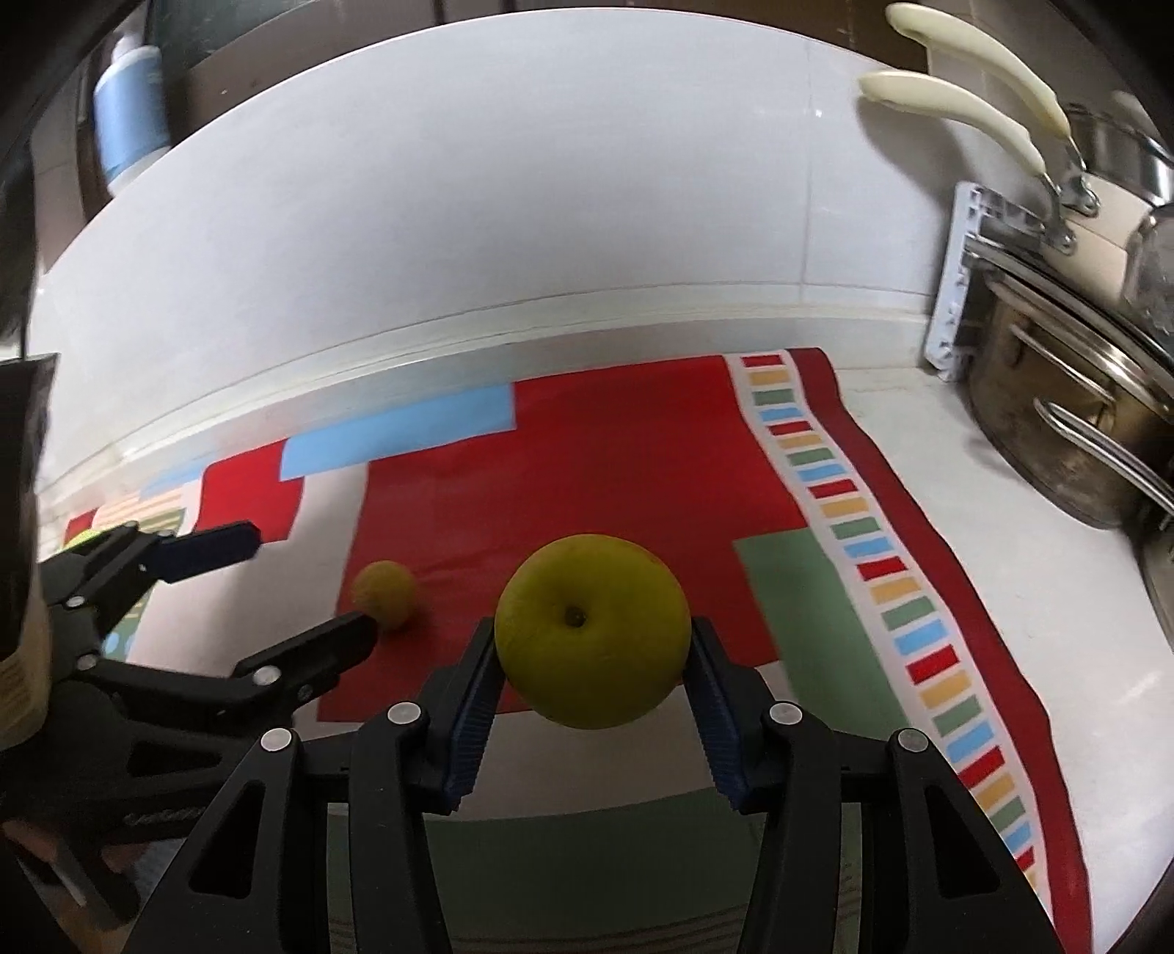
how wide the yellow-green apple is in cm? Roughly is fine. 4 cm
What's the length of the vector from the yellow-green apple seen at (591, 630) to the white wall ledge seen at (441, 338) in cm? Roughly is fine. 23 cm
Checking: how far is the yellow-green apple from my camera right now in cm? Roughly is fine. 9 cm
Depth to the white wall ledge, please. [cm] Roughly is fine. 25 cm
